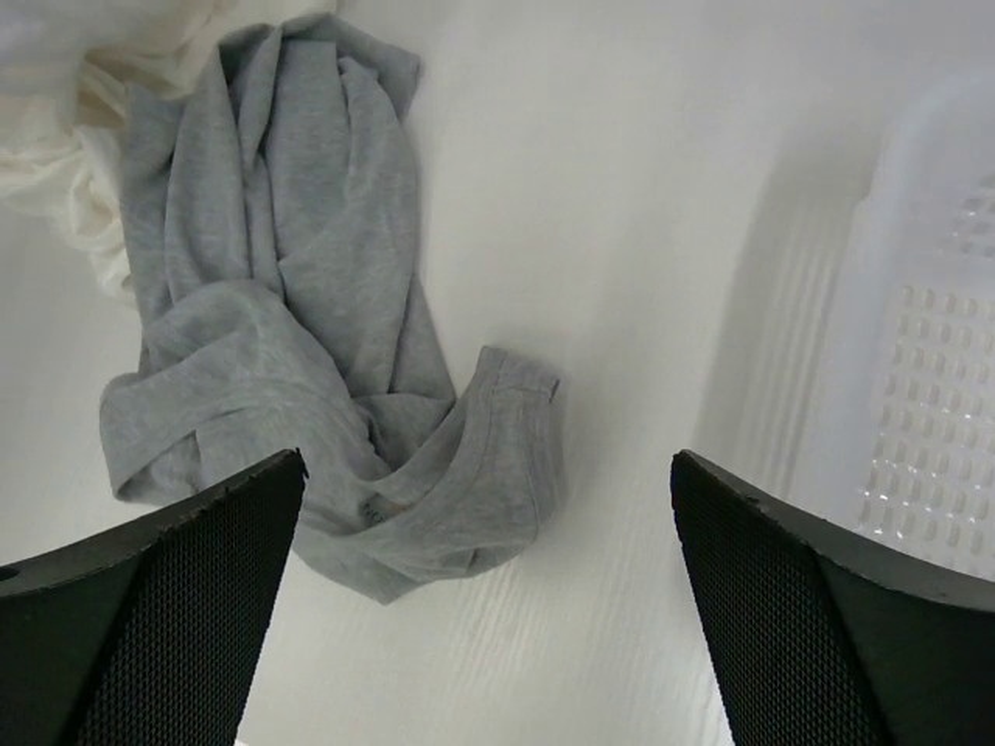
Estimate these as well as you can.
Q: Where is the perforated white plastic basket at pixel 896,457 left-right relative to the gripper fingers, and how far?
A: Right by 19.7 cm
Q: Based on this wrist cam shot, is the cream garment at pixel 64,101 left of where the TCP is now?
A: Yes
Q: 5 cm forward along the gripper axis — would that still leave it short of the perforated white plastic basket?
A: Yes
Q: Along the approach direction, how far must the gripper still advance to reach the cream garment at pixel 64,101?
A: 25.4 cm
